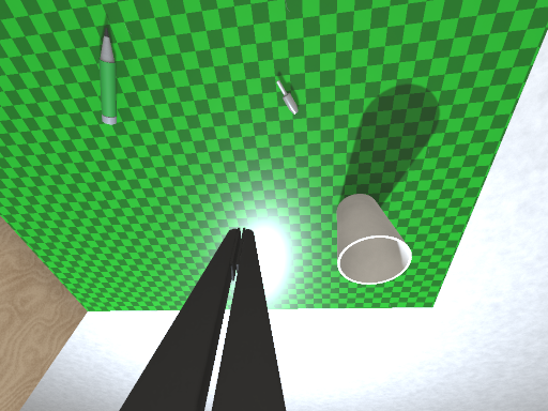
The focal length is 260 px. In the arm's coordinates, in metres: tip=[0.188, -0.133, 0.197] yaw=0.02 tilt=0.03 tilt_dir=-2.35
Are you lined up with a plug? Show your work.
Plug: at (288, 99)
Going straight down, the gripper lands at: (276, 85)
Offset right in the picture ≈ 0.015 m
Offset up in the picture ≈ -0.011 m
Picture right, in the arm's axes = (cos(yaw), sin(yaw)) = (cos(0.02), sin(0.02)) = (1.000, 0.020)
Picture up, in the arm's axes = (-sin(yaw), cos(yaw)) = (-0.020, 1.000)
Move = offset right * picture right + offset up * picture up = 0.015 * (1.000, 0.020) + (-0.011) * (-0.020, 1.000) = (0.015, -0.011) m
Goal = tip + move = (0.188, -0.133) + (0.015, -0.011) = (0.203, -0.144) m
Length of the move = sqrt(0.015^2 + (-0.011)^2) = 0.019 m
Lined up (within 0.02 m)? 0.019 < 0.02, so yes
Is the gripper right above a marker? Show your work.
Marker: at (107, 81)
Going straight down, the gripper lands at: (276, 85)
Offset right in the picture ≈ -0.188 m
Offset up in the picture ≈ 0.000 m
Picture right, in the arm's axes = (cos(yaw), sin(yaw)) = (cos(0.02), sin(0.02)) = (1.000, 0.020)
Picture up, in the arm's axes = (-sin(yaw), cos(yaw)) = (-0.020, 1.000)
Move = offset right * picture right + offset up * picture up = -0.188 * (1.000, 0.020) + 0.000 * (-0.020, 1.000) = (-0.188, -0.004) m
Goal = tip + move = (0.188, -0.133) + (-0.188, -0.004) = (0.000, -0.137) m
Length of the move = sqrt((-0.188)^2 + (-0.004)^2) = 0.188 m
Lined up (within 0.02 m)? 0.188 >= 0.02, so no
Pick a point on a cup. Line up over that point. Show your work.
Cup: at (368, 253)
Going straight down, the gripper lands at: (276, 85)
Offset right in the picture ≈ 0.139 m
Offset up in the picture ≈ -0.201 m
Picture right, in the arm's axes = (cos(yaw), sin(yaw)) = (cos(0.02), sin(0.02)) = (1.000, 0.020)
Picture up, in the arm's axes = (-sin(yaw), cos(yaw)) = (-0.020, 1.000)
Move = offset right * picture right + offset up * picture up = 0.139 * (1.000, 0.020) + (-0.201) * (-0.020, 1.000) = (0.143, -0.198) m
Goal = tip + move = (0.188, -0.133) + (0.143, -0.198) = (0.331, -0.331) m
Length of the move = sqrt(0.143^2 + (-0.198)^2) = 0.244 m
Lined up before the move (within 0.02 m)? 0.244 >= 0.02, so no
